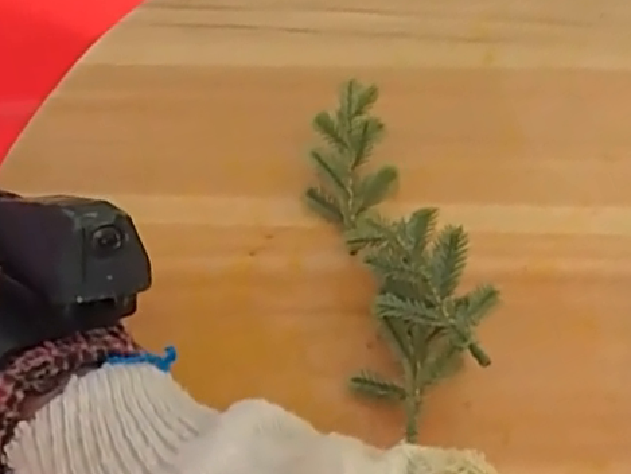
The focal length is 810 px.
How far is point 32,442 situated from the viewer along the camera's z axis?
0.23 meters

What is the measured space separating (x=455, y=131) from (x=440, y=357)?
17.0 cm

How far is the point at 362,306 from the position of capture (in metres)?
0.34

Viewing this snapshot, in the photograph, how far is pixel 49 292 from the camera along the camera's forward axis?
24.5cm

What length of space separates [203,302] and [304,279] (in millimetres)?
45

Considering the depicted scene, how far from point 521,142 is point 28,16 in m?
0.61

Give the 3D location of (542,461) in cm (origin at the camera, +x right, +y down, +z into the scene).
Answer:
(8.2, 8.1, 29.6)

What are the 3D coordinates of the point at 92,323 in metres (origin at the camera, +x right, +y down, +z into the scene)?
(-0.074, 0.029, 0.265)

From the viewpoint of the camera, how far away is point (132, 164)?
40.9cm

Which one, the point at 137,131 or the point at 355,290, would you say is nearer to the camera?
the point at 355,290

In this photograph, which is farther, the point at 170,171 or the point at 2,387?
the point at 170,171

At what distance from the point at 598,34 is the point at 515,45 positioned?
2.18 inches

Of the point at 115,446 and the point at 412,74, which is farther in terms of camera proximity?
the point at 412,74

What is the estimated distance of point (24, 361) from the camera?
24.0 centimetres

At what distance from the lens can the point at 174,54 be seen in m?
0.49

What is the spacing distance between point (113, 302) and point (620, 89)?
33.2cm

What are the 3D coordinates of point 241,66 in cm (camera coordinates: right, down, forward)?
(-4.4, -10.1, 47.9)

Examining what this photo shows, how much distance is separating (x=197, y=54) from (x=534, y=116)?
0.20 meters

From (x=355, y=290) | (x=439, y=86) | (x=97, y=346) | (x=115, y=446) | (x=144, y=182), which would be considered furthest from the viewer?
(x=439, y=86)

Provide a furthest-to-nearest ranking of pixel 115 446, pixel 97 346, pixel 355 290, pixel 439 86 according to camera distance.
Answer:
1. pixel 439 86
2. pixel 355 290
3. pixel 97 346
4. pixel 115 446

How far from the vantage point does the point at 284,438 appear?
9.20 inches

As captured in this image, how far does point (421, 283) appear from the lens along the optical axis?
315 mm

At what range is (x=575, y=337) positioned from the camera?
0.34 m
